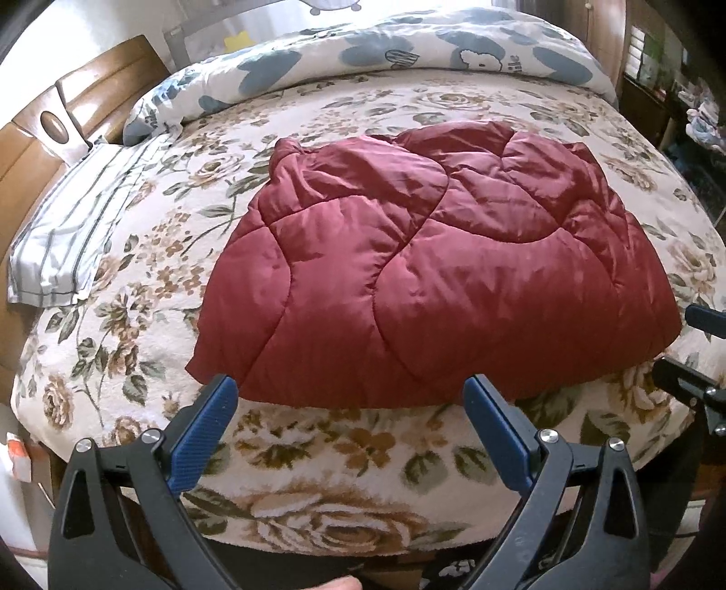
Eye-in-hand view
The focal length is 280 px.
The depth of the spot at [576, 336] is 14.9 cm.
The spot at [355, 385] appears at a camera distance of 17.5 cm.
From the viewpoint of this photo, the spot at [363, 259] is 19.5 cm away.
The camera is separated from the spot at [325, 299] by 18.1 cm.
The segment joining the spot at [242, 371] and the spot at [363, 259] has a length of 11.8 cm.
